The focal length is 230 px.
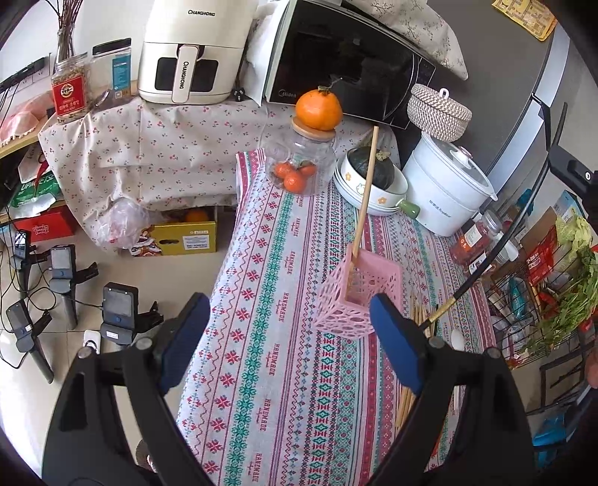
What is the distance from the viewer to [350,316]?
0.23 metres

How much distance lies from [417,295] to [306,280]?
0.21 meters

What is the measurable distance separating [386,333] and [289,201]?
0.34 m

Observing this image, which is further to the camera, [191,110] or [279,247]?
[191,110]

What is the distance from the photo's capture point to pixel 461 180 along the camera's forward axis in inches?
14.00

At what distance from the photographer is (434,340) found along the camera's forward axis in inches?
2.82

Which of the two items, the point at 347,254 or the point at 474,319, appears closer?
the point at 347,254

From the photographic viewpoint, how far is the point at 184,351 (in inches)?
3.09

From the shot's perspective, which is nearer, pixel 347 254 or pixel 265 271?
pixel 347 254

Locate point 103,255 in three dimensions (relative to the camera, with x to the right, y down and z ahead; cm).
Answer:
(-56.5, 6.1, 53.2)

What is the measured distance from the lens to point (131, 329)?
37.1 centimetres

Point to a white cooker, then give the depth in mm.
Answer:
(444,186), 389 mm

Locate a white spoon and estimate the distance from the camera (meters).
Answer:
(457, 338), 0.301 meters

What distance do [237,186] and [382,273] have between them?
427mm

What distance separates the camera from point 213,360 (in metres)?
0.22

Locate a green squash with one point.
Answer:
[373,168]

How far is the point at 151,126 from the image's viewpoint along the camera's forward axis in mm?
378

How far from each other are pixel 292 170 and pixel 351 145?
12.23 inches

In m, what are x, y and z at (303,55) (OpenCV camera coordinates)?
(0.028, -0.350, 0.347)

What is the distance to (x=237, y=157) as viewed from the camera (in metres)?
0.51

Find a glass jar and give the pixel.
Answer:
(299, 164)
